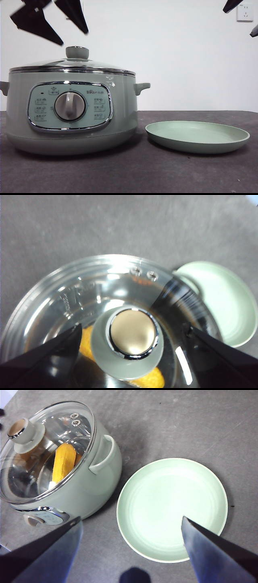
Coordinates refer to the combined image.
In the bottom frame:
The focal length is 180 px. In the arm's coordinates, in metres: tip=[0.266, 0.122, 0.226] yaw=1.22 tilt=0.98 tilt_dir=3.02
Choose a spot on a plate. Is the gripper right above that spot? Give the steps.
Plate: pixel (171, 506)
Going straight down, the gripper lands at: (172, 567)
Offset right in the picture: about 0.012 m
Offset up in the picture: about 0.106 m
Picture right, in the arm's axes = (cos(yaw), sin(yaw)) = (cos(1.22), sin(1.22)) = (0.344, 0.939)
Picture up, in the arm's axes = (-sin(yaw), cos(yaw)) = (-0.939, 0.344)
Move = offset right * picture right + offset up * picture up = 0.012 * (0.344, 0.939) + 0.106 * (-0.939, 0.344) = (-0.095, 0.048) m
Goal = tip + move = (0.266, 0.122) + (-0.095, 0.048) = (0.171, 0.170) m
Distance to move = sqrt((-0.095)^2 + 0.048^2) = 0.106 m
Lined up (within 0.02 m)? 0.106 >= 0.02, so no
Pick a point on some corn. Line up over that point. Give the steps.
Corn: pixel (63, 462)
Going straight down, the gripper lands at: (172, 567)
Offset right in the picture: about -0.194 m
Offset up in the picture: about 0.201 m
Picture right, in the arm's axes = (cos(yaw), sin(yaw)) = (cos(1.22), sin(1.22)) = (0.344, 0.939)
Picture up, in the arm's axes = (-sin(yaw), cos(yaw)) = (-0.939, 0.344)
Move = offset right * picture right + offset up * picture up = -0.194 * (0.344, 0.939) + 0.201 * (-0.939, 0.344) = (-0.255, -0.113) m
Goal = tip + move = (0.266, 0.122) + (-0.255, -0.113) = (0.011, 0.009) m
Distance to move = sqrt((-0.255)^2 + (-0.113)^2) = 0.279 m
Lined up before the move (within 0.02 m)? 0.279 >= 0.02, so no
